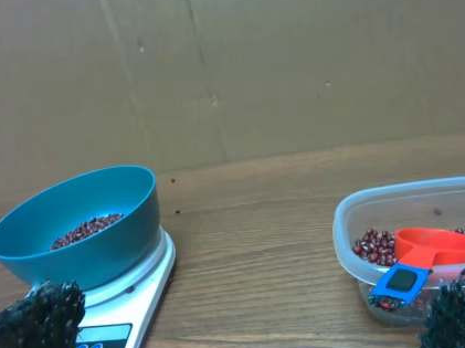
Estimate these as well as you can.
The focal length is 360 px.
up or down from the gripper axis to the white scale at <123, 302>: down
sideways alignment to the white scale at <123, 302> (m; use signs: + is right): -0.131
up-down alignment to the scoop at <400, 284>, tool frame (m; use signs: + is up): -0.075
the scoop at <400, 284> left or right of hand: right
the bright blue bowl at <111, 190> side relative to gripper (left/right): left
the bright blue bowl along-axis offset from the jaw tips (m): 0.324
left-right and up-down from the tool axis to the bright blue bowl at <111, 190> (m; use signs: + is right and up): -0.187, -0.136
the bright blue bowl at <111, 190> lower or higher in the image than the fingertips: higher
